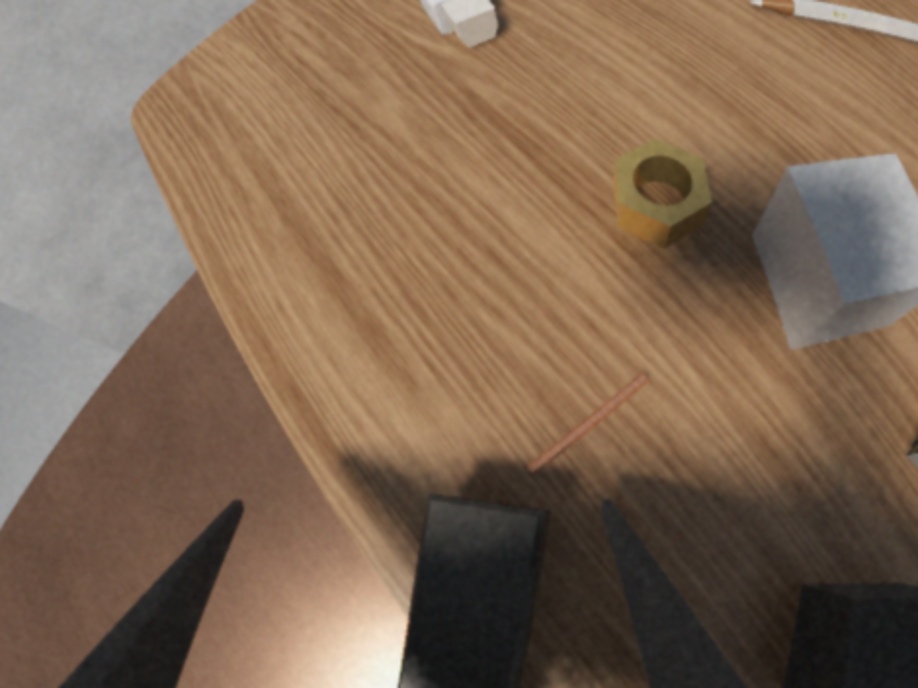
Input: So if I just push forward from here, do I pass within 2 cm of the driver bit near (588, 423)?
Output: No.
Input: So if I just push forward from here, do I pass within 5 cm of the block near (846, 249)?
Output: No.
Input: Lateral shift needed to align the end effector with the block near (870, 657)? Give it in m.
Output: From here, 0.095 m to the right.
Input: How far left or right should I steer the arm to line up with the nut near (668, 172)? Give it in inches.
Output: About 2.8 in to the right, I think.
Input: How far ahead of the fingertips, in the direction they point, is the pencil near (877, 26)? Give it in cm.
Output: The pencil near (877, 26): 8.0 cm.
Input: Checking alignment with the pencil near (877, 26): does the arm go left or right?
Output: The pencil near (877, 26)? right.
